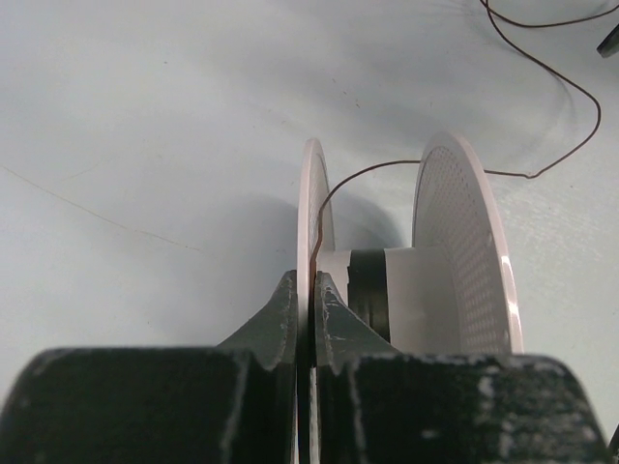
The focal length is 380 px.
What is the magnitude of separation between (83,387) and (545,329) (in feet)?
1.075

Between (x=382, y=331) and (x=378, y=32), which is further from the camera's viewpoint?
(x=378, y=32)

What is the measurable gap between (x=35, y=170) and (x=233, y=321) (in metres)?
0.237

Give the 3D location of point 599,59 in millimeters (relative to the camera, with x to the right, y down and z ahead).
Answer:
(233, -137, 301)

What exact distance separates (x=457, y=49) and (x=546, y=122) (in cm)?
9.4

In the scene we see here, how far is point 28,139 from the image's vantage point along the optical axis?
355mm

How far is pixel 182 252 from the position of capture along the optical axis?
1.063ft

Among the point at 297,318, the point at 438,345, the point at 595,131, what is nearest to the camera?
the point at 297,318

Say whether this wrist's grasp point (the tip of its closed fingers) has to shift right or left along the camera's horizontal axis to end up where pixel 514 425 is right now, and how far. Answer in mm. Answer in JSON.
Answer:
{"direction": "right", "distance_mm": 18}

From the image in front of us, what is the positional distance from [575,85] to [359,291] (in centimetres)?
27.6

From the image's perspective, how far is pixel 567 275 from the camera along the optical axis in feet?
0.941

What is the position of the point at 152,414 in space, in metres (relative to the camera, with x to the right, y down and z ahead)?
(-0.013, 0.015, 0.031)

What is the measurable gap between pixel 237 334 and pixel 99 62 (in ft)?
1.223

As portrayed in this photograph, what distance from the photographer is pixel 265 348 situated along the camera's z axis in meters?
0.076

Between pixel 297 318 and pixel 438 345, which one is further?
pixel 438 345

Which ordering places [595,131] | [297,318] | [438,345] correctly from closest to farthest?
[297,318], [438,345], [595,131]

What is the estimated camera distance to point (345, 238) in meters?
0.309

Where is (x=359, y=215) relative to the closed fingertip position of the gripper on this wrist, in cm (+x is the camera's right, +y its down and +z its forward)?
(4.2, -3.0, 16.0)

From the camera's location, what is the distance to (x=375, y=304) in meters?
0.163

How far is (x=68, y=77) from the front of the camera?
14.04 inches

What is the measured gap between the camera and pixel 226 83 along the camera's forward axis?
33.6 centimetres

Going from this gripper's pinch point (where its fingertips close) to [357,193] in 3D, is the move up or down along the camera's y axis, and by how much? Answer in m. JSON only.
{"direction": "up", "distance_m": 0.048}

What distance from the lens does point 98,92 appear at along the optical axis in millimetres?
351

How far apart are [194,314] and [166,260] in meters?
0.053

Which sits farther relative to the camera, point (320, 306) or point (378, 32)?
point (378, 32)

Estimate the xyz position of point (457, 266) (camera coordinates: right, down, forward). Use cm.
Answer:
(6.0, 1.5, 15.2)

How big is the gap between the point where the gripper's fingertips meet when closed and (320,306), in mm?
45
